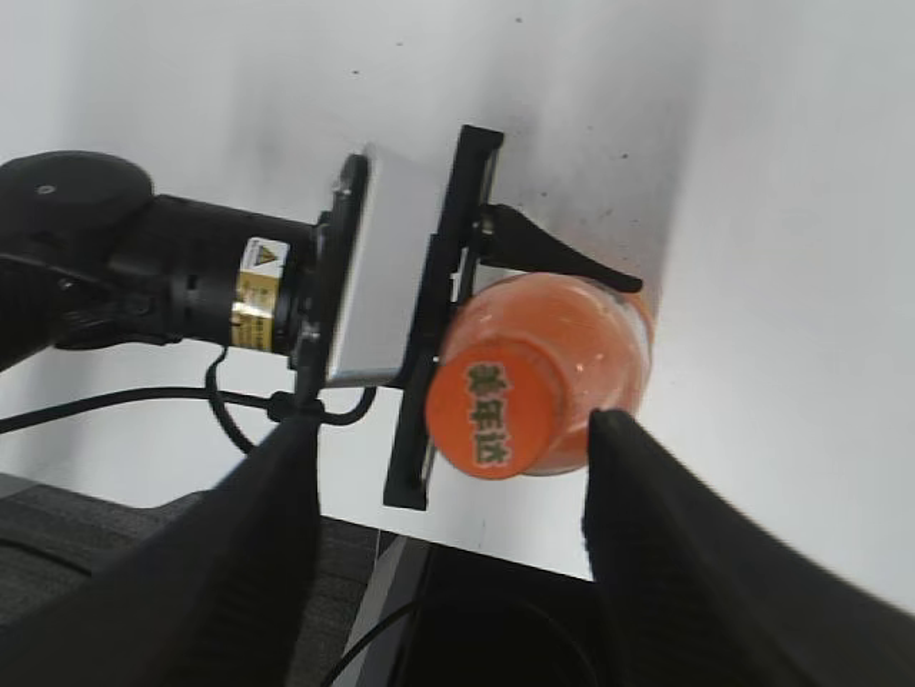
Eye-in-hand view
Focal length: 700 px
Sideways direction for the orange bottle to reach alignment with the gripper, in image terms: left.
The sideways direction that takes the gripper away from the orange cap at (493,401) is left.
